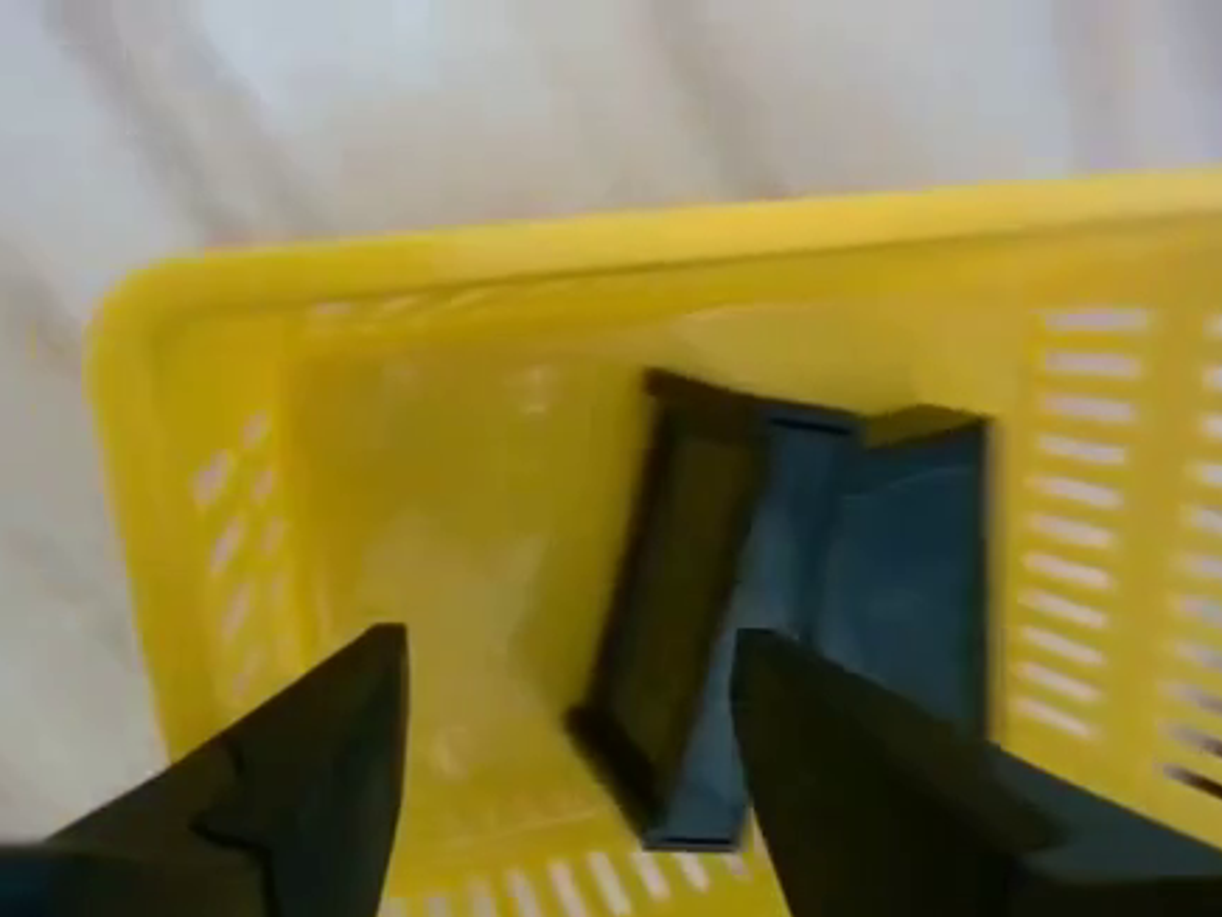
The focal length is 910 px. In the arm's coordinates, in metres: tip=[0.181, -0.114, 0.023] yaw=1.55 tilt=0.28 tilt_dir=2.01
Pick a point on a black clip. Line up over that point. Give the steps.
Black clip: at (766, 607)
Spot straight below the gripper: (492, 572)
Error right in the image: about 0.032 m
Error up in the image: about 0.001 m
Image right, in the arm's axes = (cos(yaw), sin(yaw)) = (cos(1.55), sin(1.55)) = (0.021, 1.000)
Image up, in the arm's axes = (-sin(yaw), cos(yaw)) = (-1.000, 0.021)
Move = error right * image right + error up * image up = 0.032 * (0.021, 1.000) + 0.001 * (-1.000, 0.021) = (0.000, 0.032) m
Goal = tip + move = (0.181, -0.114) + (0.000, 0.032) = (0.181, -0.082) m
Length of the move = sqrt(0.000^2 + 0.032^2) = 0.032 m
Lined up already (within 0.02 m)? 0.032 >= 0.02, so no
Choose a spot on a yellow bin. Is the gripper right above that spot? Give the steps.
Yellow bin: at (290, 447)
Spot straight below the gripper: (492, 572)
Error right in the image: about -0.030 m
Error up in the image: about 0.021 m
Image right, in the arm's axes = (cos(yaw), sin(yaw)) = (cos(1.55), sin(1.55)) = (0.021, 1.000)
Image up, in the arm's axes = (-sin(yaw), cos(yaw)) = (-1.000, 0.021)
Move = error right * image right + error up * image up = -0.030 * (0.021, 1.000) + 0.021 * (-1.000, 0.021) = (-0.022, -0.030) m
Goal = tip + move = (0.181, -0.114) + (-0.022, -0.030) = (0.159, -0.144) m
Length of the move = sqrt((-0.022)^2 + (-0.030)^2) = 0.037 m
Lined up (within 0.02 m)? 0.037 >= 0.02, so no
